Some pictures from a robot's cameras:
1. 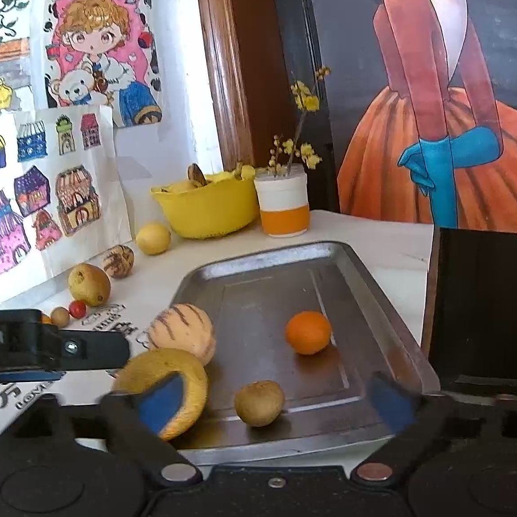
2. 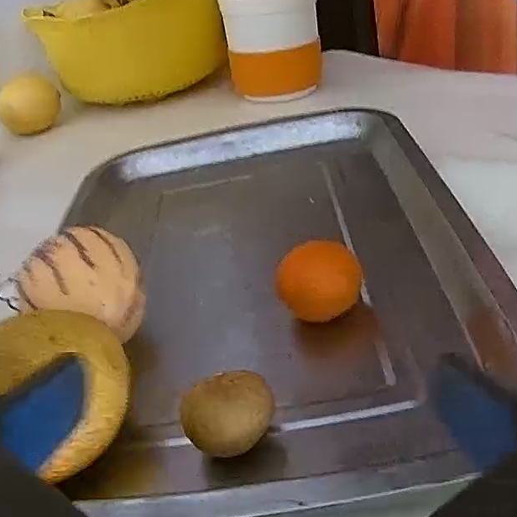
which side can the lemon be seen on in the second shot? Left.
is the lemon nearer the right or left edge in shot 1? Left.
